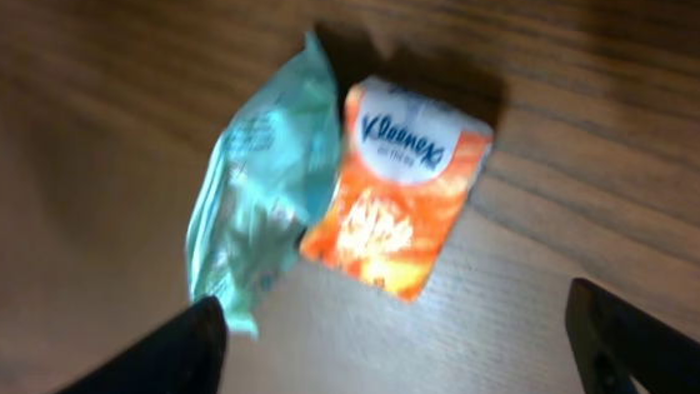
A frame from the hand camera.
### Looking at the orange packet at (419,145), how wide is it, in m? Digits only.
0.043

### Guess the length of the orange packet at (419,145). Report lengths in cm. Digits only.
7.2

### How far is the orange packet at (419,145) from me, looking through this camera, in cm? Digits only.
13.6

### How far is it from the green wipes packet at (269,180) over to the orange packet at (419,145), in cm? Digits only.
5.1

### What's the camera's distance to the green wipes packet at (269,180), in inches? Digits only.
5.3

